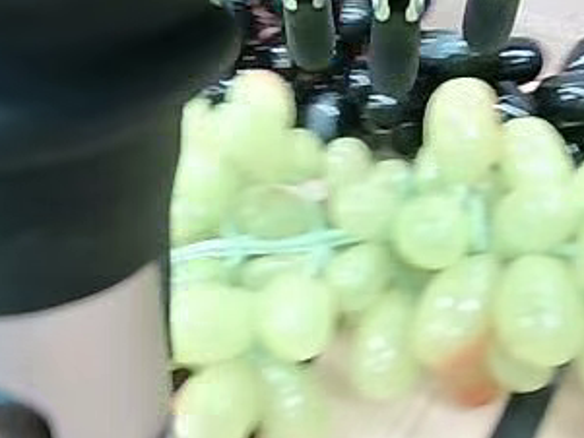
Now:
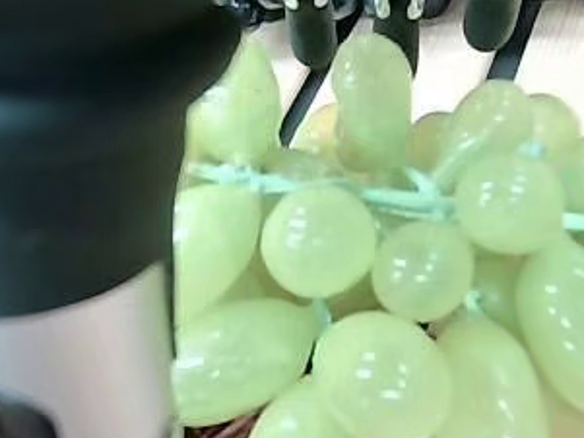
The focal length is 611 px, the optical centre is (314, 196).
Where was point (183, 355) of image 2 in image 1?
out of view
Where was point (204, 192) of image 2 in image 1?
hidden
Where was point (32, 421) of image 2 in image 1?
on the gripper
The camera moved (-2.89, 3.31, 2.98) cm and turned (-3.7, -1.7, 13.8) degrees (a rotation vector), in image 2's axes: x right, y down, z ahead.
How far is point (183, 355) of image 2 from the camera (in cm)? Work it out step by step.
Match in image 1: out of view, so can't triangulate
Estimated depth ≈ 12.4 cm
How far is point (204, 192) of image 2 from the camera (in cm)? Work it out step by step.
Match in image 1: hidden, so can't triangulate
Estimated depth ≈ 13.1 cm
